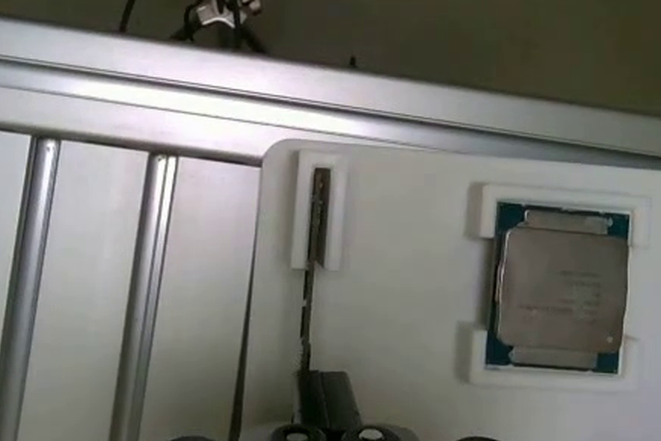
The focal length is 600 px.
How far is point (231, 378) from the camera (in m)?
0.201
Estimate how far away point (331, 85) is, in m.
0.209
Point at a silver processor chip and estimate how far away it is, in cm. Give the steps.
Position in the image: (562, 281)
Edges: (553, 362), (568, 226)
Apparent size = √((568 - 553)² + (362 - 226)²) = 137 px
Real size ≈ 4.4 cm
Depth = focal length · real size / apparent size = 600 · 4.4 / 137 = 19.3 cm
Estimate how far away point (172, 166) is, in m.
0.203
